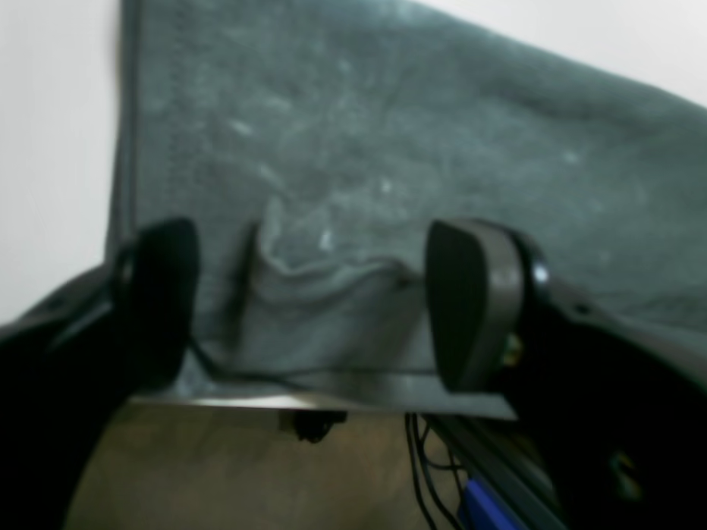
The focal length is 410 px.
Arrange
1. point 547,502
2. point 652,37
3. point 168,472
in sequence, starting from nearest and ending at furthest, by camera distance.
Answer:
point 652,37, point 547,502, point 168,472

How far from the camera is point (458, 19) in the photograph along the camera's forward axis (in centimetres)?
13.3

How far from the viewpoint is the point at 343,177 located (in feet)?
0.379

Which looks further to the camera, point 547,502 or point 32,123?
point 547,502

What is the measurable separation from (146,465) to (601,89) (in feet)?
3.460

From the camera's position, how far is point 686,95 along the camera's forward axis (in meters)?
0.177

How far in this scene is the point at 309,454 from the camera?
1.018 meters

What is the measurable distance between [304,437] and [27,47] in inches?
39.73

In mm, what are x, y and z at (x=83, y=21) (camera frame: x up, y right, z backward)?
(65, -72, -104)

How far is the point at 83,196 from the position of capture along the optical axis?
0.113m

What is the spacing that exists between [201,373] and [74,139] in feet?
0.245

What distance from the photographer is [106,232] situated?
4.58 inches

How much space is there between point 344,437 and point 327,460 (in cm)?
7.4

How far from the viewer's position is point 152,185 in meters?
0.097

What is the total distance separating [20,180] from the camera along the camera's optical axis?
0.107m

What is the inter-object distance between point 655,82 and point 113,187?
0.201 meters

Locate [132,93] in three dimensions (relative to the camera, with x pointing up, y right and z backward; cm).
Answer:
(4.6, -5.9, -10.5)

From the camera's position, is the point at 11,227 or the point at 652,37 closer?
the point at 11,227

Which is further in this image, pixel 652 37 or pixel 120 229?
pixel 652 37

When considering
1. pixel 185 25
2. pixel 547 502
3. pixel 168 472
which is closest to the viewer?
pixel 185 25

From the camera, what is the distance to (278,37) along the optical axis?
0.114 m

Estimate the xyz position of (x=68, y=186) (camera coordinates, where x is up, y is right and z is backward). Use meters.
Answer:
(0.022, -0.082, -0.111)

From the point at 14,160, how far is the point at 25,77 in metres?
0.022
